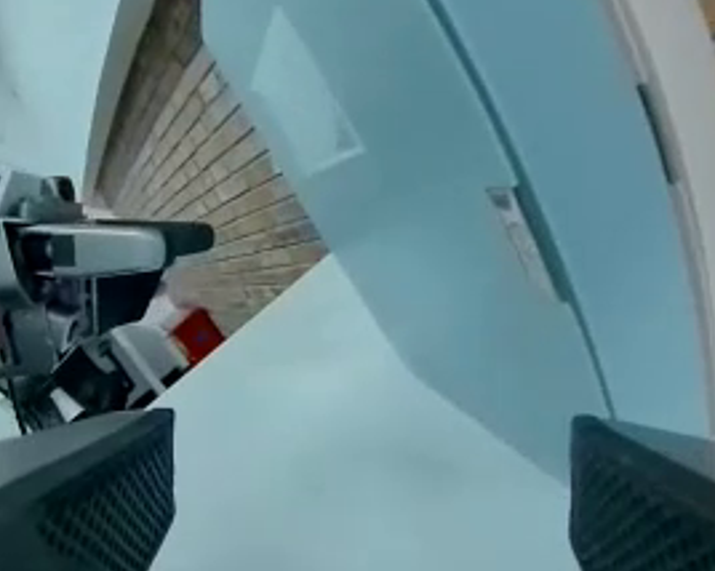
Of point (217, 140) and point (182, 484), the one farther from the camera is point (217, 140).
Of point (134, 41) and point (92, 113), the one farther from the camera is point (92, 113).
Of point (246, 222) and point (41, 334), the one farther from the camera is point (246, 222).
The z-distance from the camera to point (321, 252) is 95.6 cm.
